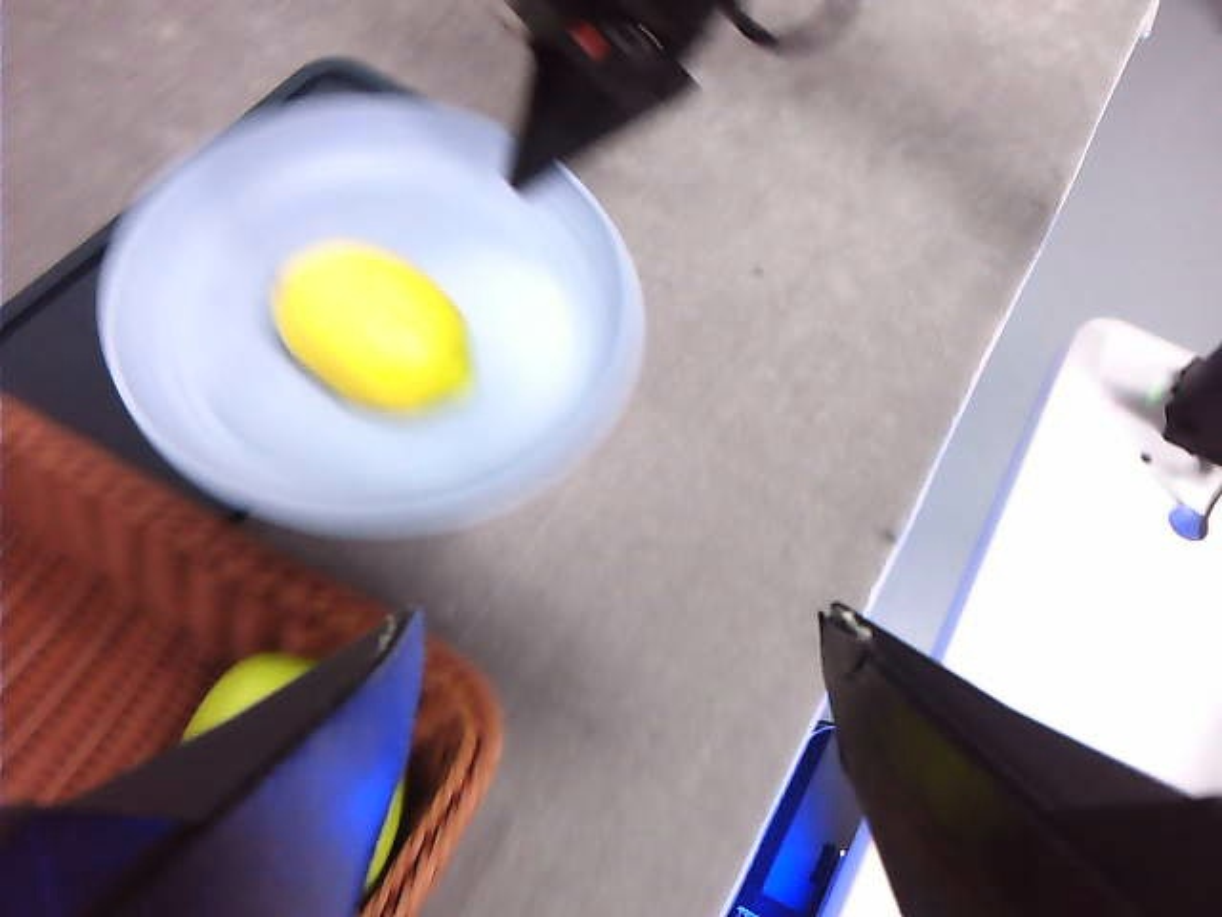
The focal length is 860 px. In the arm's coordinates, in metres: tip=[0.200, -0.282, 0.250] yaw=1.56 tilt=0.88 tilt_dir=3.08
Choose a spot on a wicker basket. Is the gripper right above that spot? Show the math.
Wicker basket: pixel (113, 612)
Spot straight below the gripper: (590, 832)
Error right in the image: about -0.194 m
Error up in the image: about 0.079 m
Image right, in the arm's axes = (cos(yaw), sin(yaw)) = (cos(1.56), sin(1.56)) = (0.011, 1.000)
Image up, in the arm's axes = (-sin(yaw), cos(yaw)) = (-1.000, 0.011)
Move = error right * image right + error up * image up = -0.194 * (0.011, 1.000) + 0.079 * (-1.000, 0.011) = (-0.081, -0.193) m
New position = tip + move = (0.200, -0.282) + (-0.081, -0.193) = (0.119, -0.475) m
Distance to move = sqrt((-0.081)^2 + (-0.193)^2) = 0.209 m
Lined up (within 0.02 m)? 0.209 >= 0.02, so no
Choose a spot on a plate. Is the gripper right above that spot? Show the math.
Plate: pixel (516, 316)
Spot straight below the gripper: (590, 832)
Error right in the image: about -0.039 m
Error up in the image: about 0.215 m
Image right, in the arm's axes = (cos(yaw), sin(yaw)) = (cos(1.56), sin(1.56)) = (0.011, 1.000)
Image up, in the arm's axes = (-sin(yaw), cos(yaw)) = (-1.000, 0.011)
Move = error right * image right + error up * image up = -0.039 * (0.011, 1.000) + 0.215 * (-1.000, 0.011) = (-0.215, -0.037) m
New position = tip + move = (0.200, -0.282) + (-0.215, -0.037) = (-0.015, -0.319) m
Distance to move = sqrt((-0.215)^2 + (-0.037)^2) = 0.218 m
Lined up (within 0.02 m)? 0.218 >= 0.02, so no
